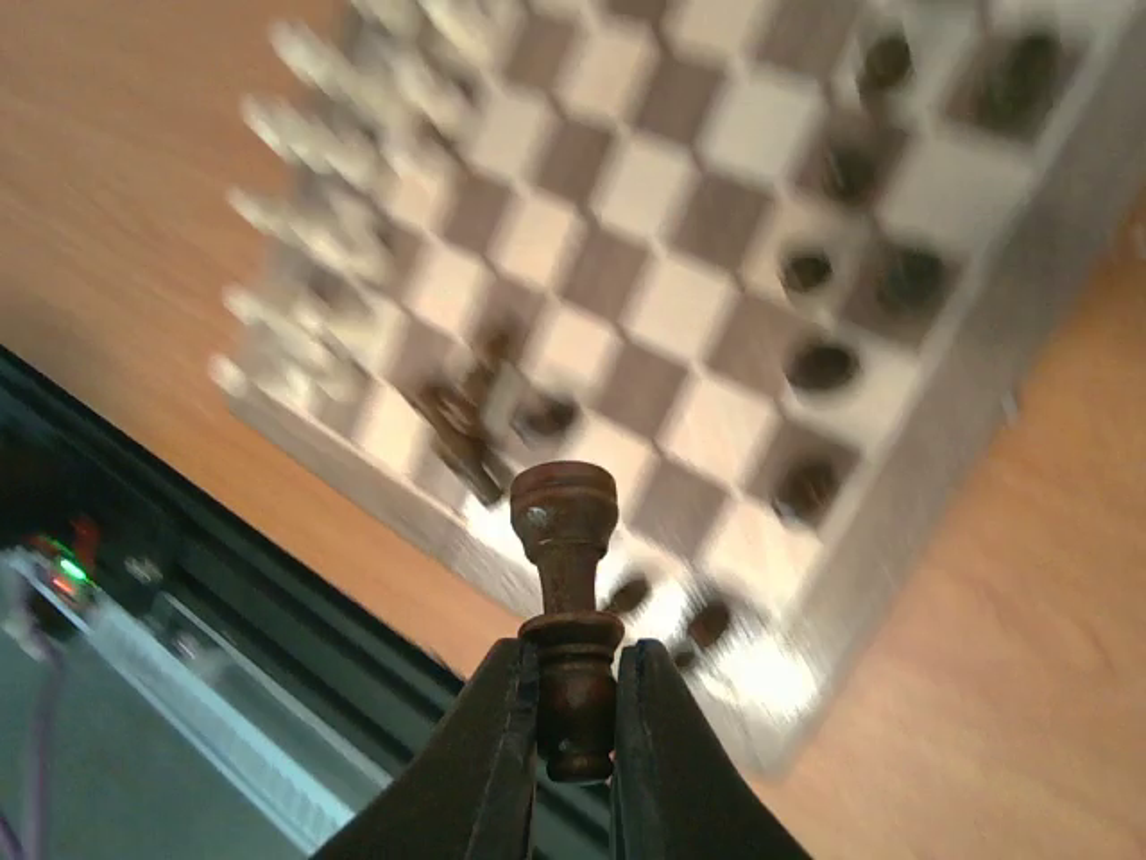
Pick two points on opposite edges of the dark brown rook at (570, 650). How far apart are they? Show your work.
Physical size ~ 4.3 cm
Edges: (562, 462), (576, 781)
Size in the image = sqrt((576 - 562)**2 + (781 - 462)**2) = 319 px
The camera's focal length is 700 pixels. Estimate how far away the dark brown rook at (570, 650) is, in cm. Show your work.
Distance = focal length * physical size / size in the image = 700 * 4.3 / 319 = 9.4 cm
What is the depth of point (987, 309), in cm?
19.8
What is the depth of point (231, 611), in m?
0.377
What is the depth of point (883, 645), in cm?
23.7
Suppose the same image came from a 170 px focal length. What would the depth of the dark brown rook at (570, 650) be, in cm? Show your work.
Distance = focal length * physical size / size in the image = 170 * 4.3 / 319 = 2.3 cm
